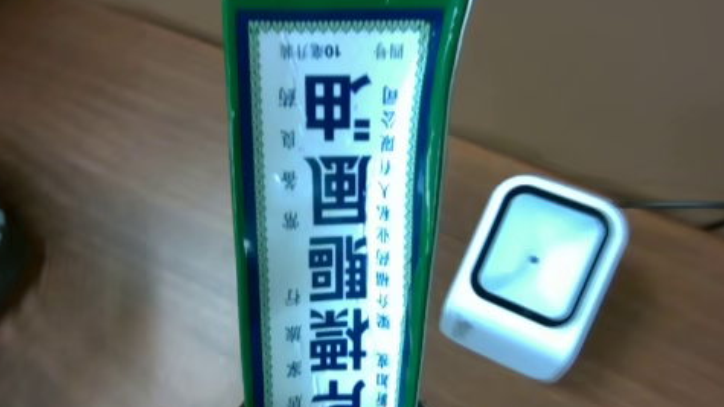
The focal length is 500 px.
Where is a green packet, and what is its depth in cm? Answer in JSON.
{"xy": [339, 51], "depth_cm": 6.0}
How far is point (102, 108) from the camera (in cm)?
56.3
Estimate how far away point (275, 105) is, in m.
0.062
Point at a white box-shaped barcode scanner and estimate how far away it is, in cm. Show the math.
Location: (546, 247)
Opposite edges: (497, 360), (573, 187)
Size in pixels = √((573 − 497)² + (360 − 187)²) = 189 px
Physical size ≈ 13.7 cm
Distance from the camera = focal length × physical size ÷ size in pixels = 500 × 13.7 ÷ 189 = 36.2 cm
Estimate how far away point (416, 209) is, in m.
0.066
